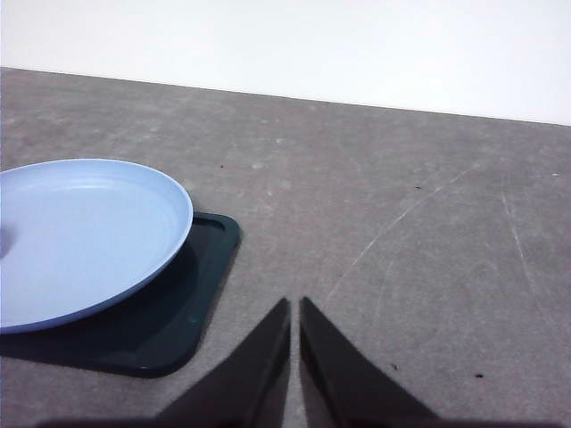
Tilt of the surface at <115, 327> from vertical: 89 degrees
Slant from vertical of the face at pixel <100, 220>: 85 degrees
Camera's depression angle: 33 degrees
